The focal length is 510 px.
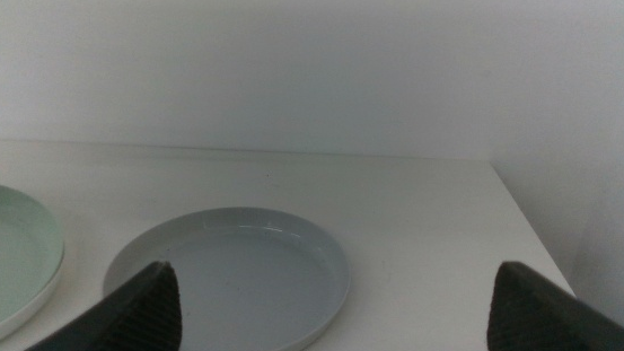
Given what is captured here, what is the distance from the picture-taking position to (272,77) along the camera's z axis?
0.61 meters

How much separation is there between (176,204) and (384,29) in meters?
0.30

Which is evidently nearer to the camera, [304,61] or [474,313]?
[474,313]

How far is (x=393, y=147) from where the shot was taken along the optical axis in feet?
2.14

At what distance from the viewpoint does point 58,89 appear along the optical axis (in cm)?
62.9

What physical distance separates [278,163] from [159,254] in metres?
0.23

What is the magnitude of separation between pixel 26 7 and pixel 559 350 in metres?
0.66

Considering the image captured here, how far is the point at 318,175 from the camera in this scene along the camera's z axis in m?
0.60

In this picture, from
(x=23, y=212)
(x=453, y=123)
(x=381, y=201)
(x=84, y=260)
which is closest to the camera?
(x=84, y=260)

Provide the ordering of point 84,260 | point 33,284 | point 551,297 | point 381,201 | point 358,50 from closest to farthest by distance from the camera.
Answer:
point 551,297, point 33,284, point 84,260, point 381,201, point 358,50

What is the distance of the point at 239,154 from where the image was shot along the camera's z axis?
65.3cm

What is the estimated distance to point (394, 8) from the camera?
1.894 feet

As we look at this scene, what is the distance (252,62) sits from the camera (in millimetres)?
608

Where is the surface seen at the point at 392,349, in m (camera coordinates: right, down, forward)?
(0.055, 0.119, 0.353)

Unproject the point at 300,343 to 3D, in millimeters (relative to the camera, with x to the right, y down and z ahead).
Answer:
(-8, 111, 339)

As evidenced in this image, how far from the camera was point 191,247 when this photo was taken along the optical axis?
0.45m

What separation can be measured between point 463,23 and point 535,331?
54.1 centimetres

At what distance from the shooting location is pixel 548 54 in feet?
1.96

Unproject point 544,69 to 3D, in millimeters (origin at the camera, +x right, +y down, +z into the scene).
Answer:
(273, -125, 606)

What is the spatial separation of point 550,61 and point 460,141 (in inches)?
5.34

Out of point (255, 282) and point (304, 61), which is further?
point (304, 61)

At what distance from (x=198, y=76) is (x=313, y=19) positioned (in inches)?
6.10

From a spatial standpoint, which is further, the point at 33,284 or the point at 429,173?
the point at 429,173
